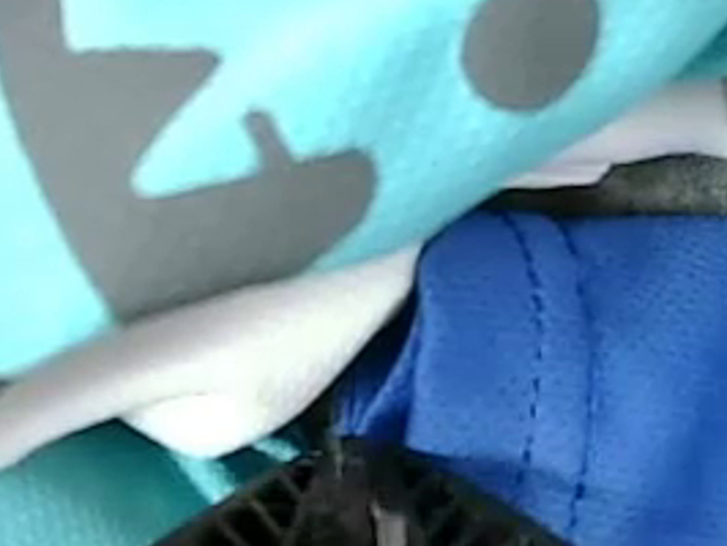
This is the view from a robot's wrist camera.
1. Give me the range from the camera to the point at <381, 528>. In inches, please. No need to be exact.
~5 inches
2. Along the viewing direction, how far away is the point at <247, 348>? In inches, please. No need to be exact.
~4 inches
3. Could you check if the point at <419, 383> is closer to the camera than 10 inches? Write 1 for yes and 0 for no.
1
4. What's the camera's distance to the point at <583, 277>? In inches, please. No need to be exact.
~5 inches
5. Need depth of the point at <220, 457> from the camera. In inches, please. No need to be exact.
~5 inches
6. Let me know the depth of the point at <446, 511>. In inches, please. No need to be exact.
~5 inches
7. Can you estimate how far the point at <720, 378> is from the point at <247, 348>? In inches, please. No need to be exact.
~2 inches
